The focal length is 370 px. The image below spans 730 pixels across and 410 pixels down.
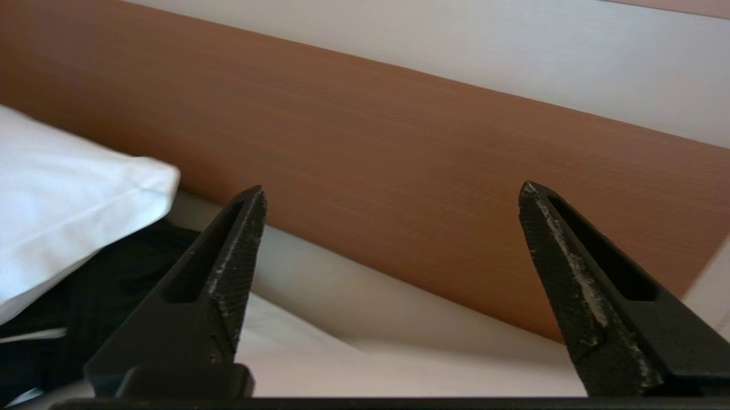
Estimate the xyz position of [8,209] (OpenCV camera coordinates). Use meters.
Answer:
(-0.379, 0.004, 0.382)

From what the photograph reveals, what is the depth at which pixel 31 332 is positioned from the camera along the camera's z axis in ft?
1.457

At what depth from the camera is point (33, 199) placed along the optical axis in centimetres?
39.6

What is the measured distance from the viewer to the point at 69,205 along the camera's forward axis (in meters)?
0.413

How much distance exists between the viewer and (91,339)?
0.465 metres

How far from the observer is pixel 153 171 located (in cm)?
47.6

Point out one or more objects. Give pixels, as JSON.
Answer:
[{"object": "headboard", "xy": [398, 154]}]

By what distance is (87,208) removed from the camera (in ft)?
1.388

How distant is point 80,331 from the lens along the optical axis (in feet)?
1.524

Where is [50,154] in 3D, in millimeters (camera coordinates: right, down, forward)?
(-380, -63, 433)

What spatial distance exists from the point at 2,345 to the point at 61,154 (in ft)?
0.783

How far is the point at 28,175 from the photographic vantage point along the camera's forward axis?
1.324ft
